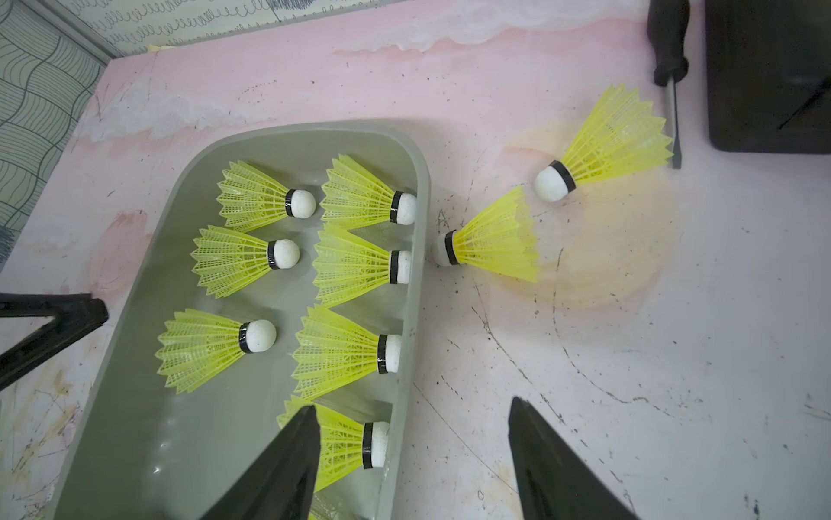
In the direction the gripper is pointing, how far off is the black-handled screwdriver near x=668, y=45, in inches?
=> 8.4in
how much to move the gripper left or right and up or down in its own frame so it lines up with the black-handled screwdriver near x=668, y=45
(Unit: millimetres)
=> 202mm right, 123mm up
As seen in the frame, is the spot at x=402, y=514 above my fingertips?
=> no
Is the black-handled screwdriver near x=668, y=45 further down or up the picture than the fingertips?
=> up
